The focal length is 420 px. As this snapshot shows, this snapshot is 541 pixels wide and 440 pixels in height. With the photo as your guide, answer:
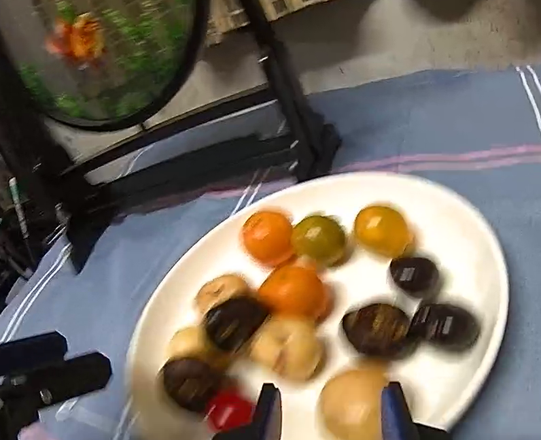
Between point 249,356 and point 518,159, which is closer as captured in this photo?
point 249,356

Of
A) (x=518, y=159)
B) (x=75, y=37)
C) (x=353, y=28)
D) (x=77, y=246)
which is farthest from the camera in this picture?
(x=353, y=28)

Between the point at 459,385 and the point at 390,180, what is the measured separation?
0.17m

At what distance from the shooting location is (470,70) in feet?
1.45

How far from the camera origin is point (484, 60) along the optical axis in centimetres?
84.2

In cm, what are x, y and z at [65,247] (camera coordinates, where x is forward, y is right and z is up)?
(57.5, -30.9, -3.0)

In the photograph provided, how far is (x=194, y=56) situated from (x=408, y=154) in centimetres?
22.0

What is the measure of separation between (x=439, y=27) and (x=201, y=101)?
69.9 centimetres

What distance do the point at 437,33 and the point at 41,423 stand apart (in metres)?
1.01

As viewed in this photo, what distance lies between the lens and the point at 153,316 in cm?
31.2

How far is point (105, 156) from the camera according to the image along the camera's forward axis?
483mm

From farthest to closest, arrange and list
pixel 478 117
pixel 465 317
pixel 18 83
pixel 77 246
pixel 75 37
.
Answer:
pixel 77 246, pixel 18 83, pixel 75 37, pixel 478 117, pixel 465 317

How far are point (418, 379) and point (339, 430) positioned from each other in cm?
5.5

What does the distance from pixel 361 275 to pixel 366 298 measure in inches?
0.90

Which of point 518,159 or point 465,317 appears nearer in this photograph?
point 465,317

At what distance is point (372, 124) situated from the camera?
1.444 ft

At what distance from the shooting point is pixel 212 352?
0.795 feet

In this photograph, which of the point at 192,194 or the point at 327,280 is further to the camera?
the point at 192,194

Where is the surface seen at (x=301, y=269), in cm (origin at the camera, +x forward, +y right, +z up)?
(26.4, 2.0, -3.1)

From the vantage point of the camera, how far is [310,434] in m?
0.20

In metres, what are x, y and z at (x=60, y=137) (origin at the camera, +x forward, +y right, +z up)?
(1.563, -0.872, 0.366)

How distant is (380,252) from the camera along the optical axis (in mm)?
272

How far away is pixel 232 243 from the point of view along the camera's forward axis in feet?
1.16
